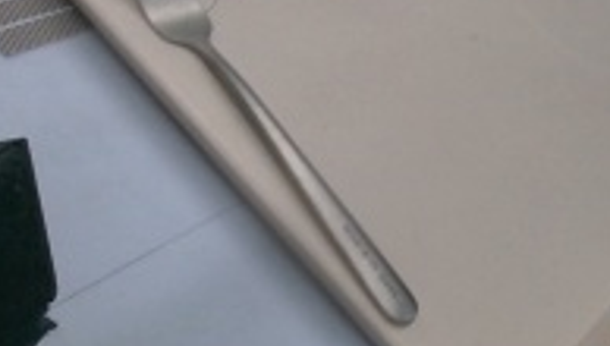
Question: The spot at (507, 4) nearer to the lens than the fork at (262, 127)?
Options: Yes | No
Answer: No

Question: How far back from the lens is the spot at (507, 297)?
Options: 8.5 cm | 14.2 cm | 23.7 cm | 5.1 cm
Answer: 23.7 cm

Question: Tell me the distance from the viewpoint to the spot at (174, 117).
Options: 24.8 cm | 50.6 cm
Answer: 24.8 cm

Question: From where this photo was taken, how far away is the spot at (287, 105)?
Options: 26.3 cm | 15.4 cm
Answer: 26.3 cm

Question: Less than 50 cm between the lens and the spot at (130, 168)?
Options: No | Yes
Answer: Yes

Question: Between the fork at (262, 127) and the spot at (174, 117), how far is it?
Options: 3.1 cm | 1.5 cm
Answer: 3.1 cm

